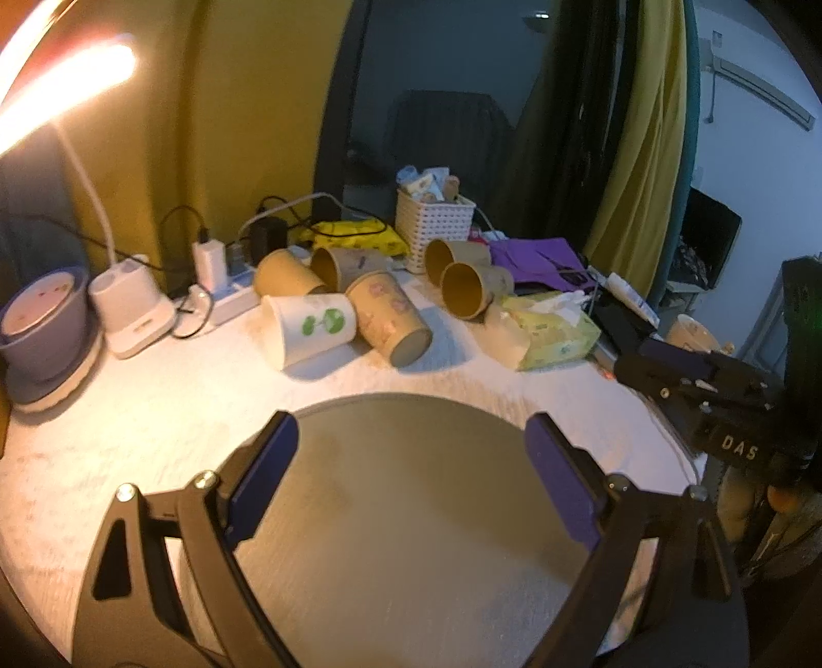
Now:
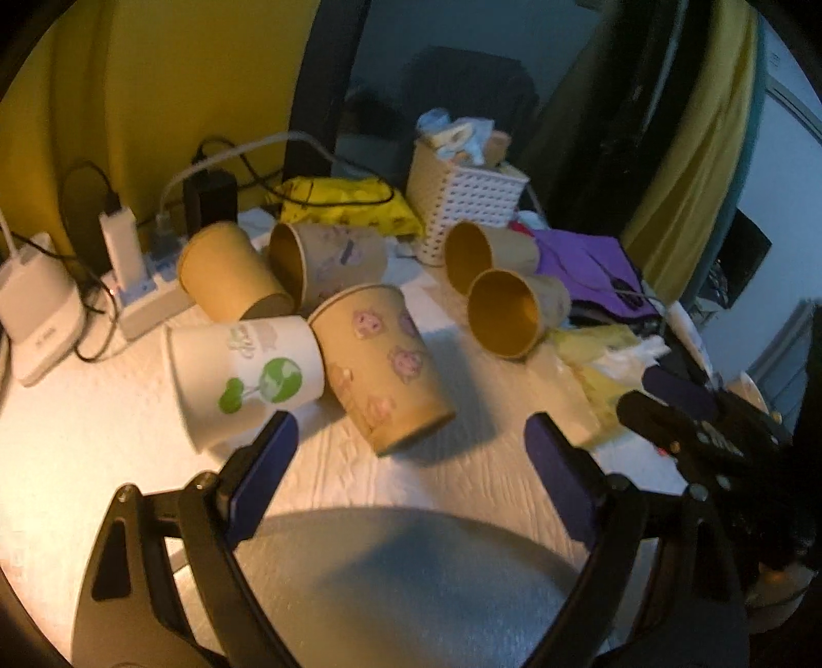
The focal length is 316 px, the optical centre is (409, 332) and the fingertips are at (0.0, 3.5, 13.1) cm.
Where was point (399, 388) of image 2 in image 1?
[397, 317]
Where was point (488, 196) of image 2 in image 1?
[449, 220]
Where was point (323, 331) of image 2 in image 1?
[354, 297]
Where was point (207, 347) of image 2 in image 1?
[294, 302]
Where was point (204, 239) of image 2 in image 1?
[272, 257]
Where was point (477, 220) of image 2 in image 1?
[444, 238]
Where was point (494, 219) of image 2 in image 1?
[456, 236]
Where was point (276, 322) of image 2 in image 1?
[327, 295]
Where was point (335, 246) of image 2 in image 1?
[354, 259]
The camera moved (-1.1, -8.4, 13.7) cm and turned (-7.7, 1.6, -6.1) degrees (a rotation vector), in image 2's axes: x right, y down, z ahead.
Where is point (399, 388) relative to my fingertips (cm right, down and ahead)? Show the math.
Match in image 1: (397, 317)
Lens distortion: small
Without the rotation = (397, 317) rotated by (7.7, -1.6, 6.1) degrees = (392, 272)
Shift in y = 272 − 388 = -116 px
Pixels from centre = 272 − 332 = -60 px
Depth = (focal length × move down − pixels from centre × move ahead) ÷ shift = (316 × (-8.4) − (-60) × 13.7) ÷ (-116) = (-2654.4 − (-822)) ÷ (-116) = -1832.4 ÷ (-116) = 15.8 cm
Right of the camera = (x − centre x) × depth ÷ focal length = (399 − 409) × 15.8 ÷ 316 = -0.5 cm
Down from the camera = (y − centre y) × depth ÷ focal length = (388 − 332) × 15.8 ÷ 316 = 2.8 cm
From the fingertips = (right, down, depth) − fingertips = (-0.5, 2.8, 15.8) − (0.0, 3.5, 13.1) = (-0.5, -0.7, 2.7) cm
Between the fingers? no
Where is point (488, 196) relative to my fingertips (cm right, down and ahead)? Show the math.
Match in image 1: (449, 220)
Lens distortion: too large to triangulate
Depth by eye ≈ 29.0 cm
Right of the camera ≈ 7.9 cm
Down from the camera ≈ -13.8 cm
From the fingertips = (right, down, depth) − fingertips = (7.9, -13.8, 29.0) − (0.0, 3.5, 13.1) = (7.9, -17.3, 15.9) cm
Between the fingers? no
